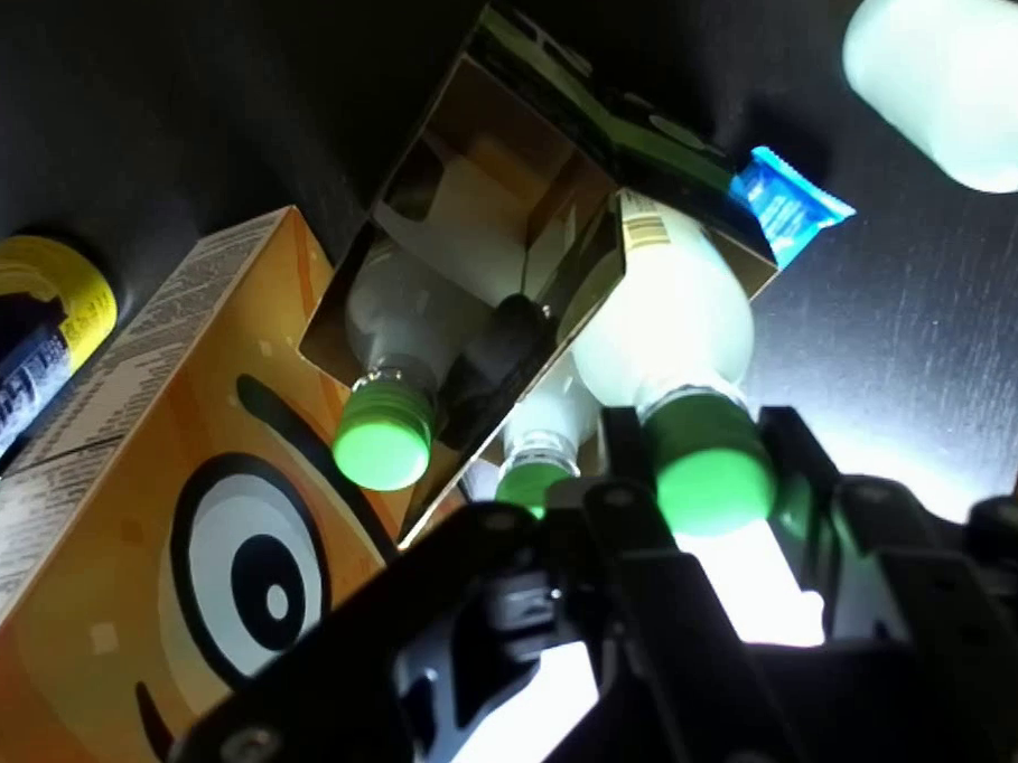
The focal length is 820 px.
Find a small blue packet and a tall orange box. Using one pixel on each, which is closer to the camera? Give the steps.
Small blue packet: at (785, 204), depth: about 33.9 cm
Tall orange box: at (248, 563), depth: about 24.1 cm
Compare the depths: 24.1 < 33.9
Answer: tall orange box
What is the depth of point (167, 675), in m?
0.20
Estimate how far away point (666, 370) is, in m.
0.19
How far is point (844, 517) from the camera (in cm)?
12.4
